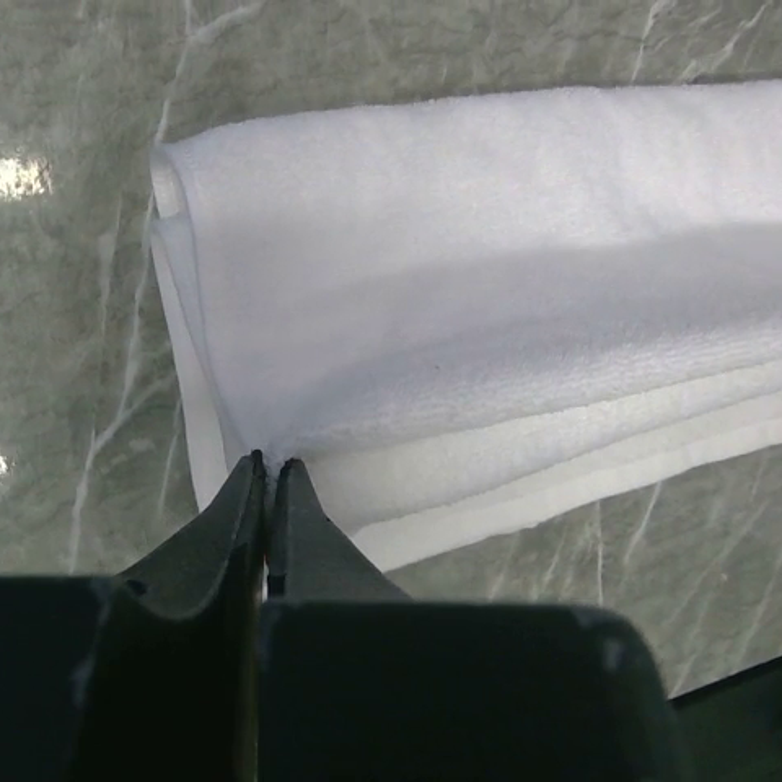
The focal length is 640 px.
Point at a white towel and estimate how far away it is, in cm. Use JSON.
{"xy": [385, 325], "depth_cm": 22.0}
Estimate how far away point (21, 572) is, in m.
0.24
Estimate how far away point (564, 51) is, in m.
0.26
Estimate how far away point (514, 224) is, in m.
0.24
